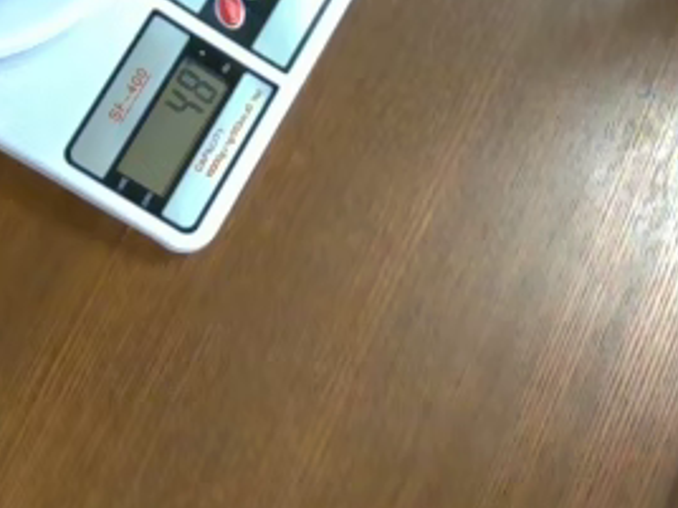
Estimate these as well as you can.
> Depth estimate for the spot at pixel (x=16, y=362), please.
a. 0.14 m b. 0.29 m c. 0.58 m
b.
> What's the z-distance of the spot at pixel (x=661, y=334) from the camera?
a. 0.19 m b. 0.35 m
b.
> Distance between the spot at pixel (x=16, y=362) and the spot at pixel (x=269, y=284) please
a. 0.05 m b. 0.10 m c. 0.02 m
b.
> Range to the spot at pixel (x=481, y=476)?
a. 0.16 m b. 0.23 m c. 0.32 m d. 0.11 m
c.
